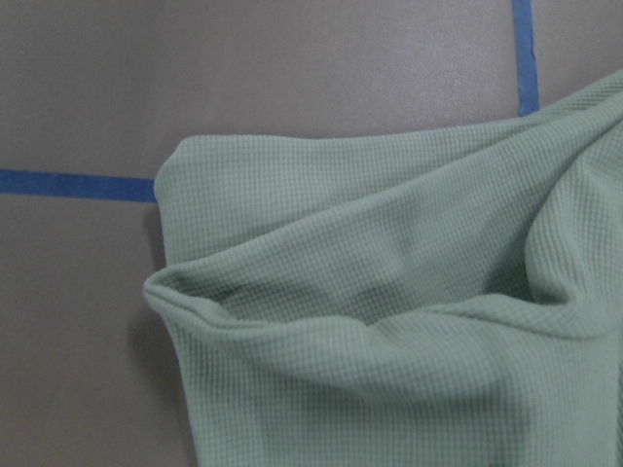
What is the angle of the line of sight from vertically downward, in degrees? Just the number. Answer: 11
